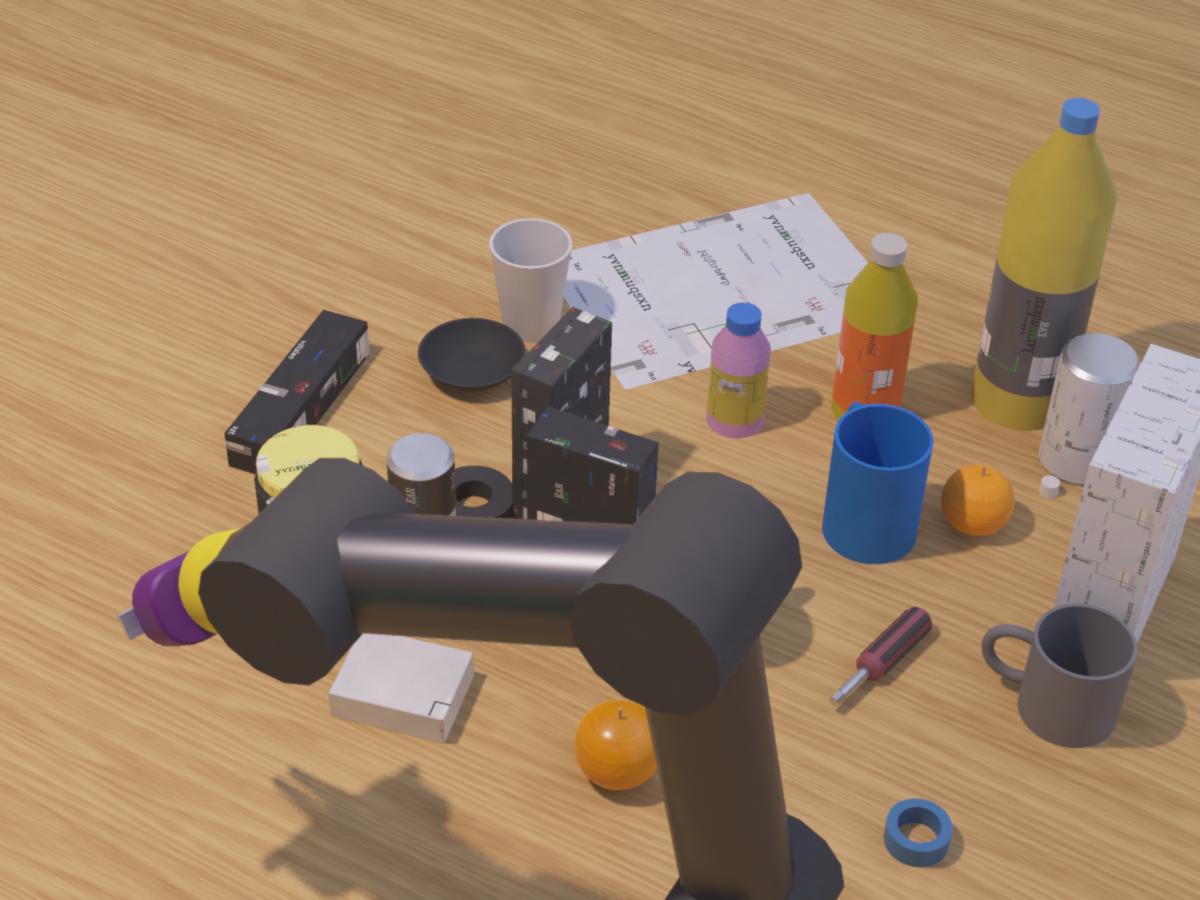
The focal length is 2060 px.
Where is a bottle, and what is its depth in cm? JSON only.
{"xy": [1044, 269], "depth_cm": 172.0}
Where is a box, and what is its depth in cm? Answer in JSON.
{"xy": [299, 386], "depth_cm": 180.1}
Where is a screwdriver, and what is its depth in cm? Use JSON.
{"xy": [887, 650], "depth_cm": 161.1}
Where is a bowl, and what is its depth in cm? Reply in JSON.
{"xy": [470, 353], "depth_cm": 189.5}
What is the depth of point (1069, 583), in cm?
158.4
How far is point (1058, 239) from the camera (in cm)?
169.7
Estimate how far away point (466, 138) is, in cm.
215.8
